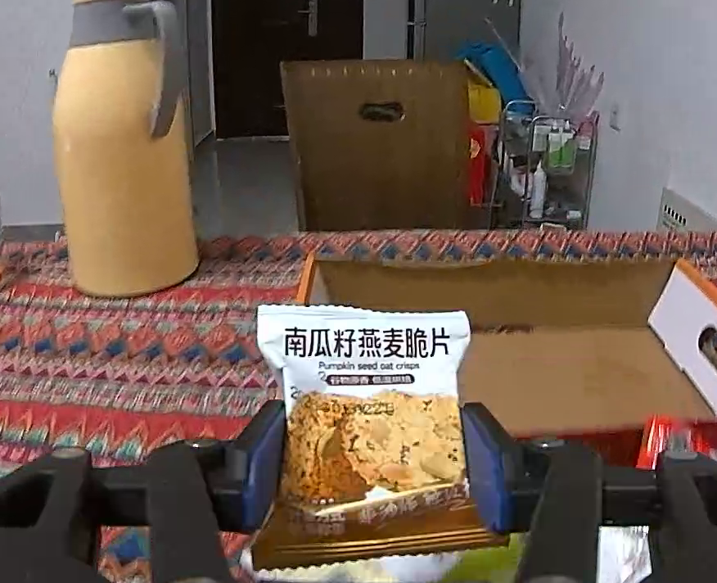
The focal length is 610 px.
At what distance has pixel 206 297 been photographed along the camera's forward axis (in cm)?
58.0

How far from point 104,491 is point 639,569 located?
8.98 inches

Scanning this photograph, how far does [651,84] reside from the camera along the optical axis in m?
1.59

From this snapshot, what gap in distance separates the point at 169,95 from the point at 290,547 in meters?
0.47

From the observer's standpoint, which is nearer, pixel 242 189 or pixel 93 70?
pixel 93 70

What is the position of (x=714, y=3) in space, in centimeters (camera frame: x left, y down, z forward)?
(-87.5, -70.1, 119.8)

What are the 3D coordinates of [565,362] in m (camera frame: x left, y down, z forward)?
(-0.167, 0.058, 0.476)

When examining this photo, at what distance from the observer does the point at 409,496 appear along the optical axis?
134 mm

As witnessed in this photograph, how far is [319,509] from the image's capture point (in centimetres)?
13.2

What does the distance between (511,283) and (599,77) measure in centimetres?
177.4

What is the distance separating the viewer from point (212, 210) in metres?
3.16

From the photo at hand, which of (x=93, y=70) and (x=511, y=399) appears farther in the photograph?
(x=93, y=70)

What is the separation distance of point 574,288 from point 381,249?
24.1 cm

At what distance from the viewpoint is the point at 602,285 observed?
1.643 feet

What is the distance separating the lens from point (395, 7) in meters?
4.36

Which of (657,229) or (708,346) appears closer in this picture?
(708,346)

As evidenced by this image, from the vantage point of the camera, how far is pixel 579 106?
2.15 metres

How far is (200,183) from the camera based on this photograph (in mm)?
3581

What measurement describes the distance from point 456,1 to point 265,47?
7.045 feet

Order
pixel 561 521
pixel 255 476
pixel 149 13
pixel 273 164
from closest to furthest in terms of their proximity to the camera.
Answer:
1. pixel 561 521
2. pixel 255 476
3. pixel 149 13
4. pixel 273 164

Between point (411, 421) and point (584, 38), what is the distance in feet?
7.46

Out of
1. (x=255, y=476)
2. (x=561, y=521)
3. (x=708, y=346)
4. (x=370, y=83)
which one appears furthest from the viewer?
(x=370, y=83)

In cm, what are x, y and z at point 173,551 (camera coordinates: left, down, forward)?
(2.3, 3.3, 7.0)
